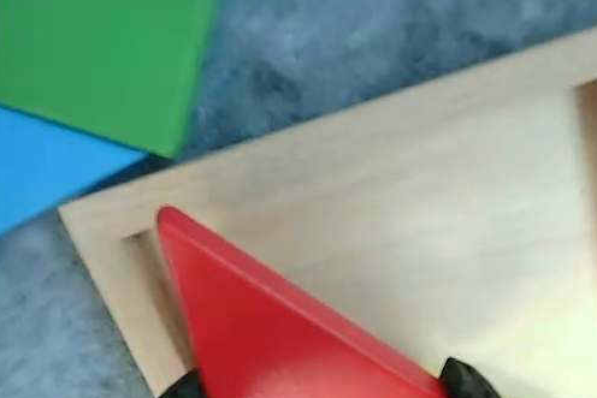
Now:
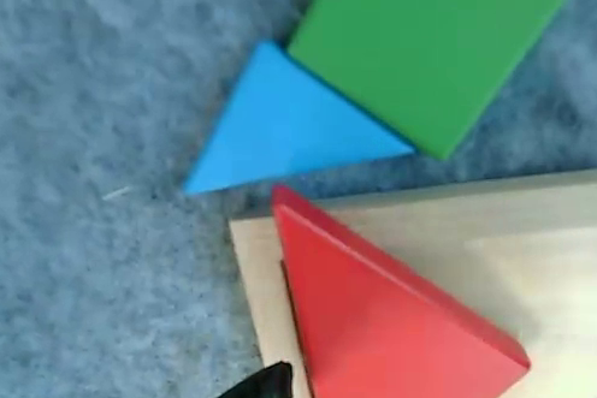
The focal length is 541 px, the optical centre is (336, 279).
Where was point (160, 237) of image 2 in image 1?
out of view
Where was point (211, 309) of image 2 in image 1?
[33, 374]
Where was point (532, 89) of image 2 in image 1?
[238, 71]
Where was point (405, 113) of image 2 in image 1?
[114, 121]
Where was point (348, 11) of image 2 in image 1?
[24, 45]
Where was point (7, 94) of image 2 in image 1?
out of view
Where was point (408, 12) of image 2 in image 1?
[77, 30]
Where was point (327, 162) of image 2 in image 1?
[70, 189]
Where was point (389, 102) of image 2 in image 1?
[96, 115]
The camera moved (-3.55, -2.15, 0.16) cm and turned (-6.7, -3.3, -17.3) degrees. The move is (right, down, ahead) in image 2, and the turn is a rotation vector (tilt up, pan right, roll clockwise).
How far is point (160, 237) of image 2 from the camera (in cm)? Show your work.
Match in image 1: out of view, so can't triangulate
Depth by eye ≈ 12.5 cm
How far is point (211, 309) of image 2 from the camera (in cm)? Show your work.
Match in image 1: (33, 374)
Lens distortion: small
With the camera's turn undone = (33, 374) rotated by (6.7, 3.3, 17.3) degrees = (69, 223)
Shift in x = 69 - 211 = -142 px
Pixels from centre = 69 - 336 = -267 px
Depth = (focal length · move right - pixels from centre · move ahead) / shift = (541 · (-3.55) - (-267) · 0.16) / (-142) = (-1920.55 - (-42.72)) / (-142) = -1877.83 / (-142) = 13.2 cm
